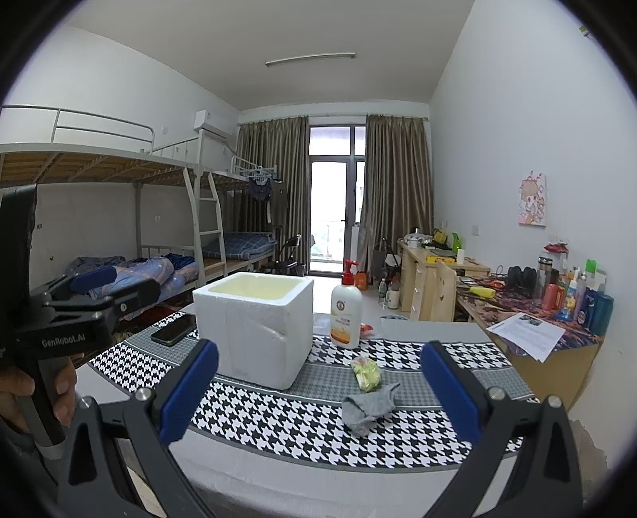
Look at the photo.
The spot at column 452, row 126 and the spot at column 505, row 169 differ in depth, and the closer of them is the spot at column 505, row 169.
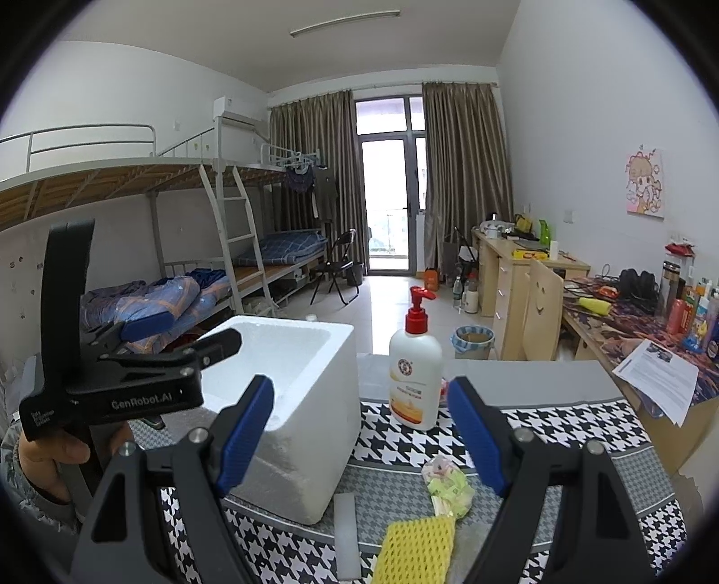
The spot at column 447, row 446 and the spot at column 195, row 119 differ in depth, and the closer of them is the spot at column 447, row 446.
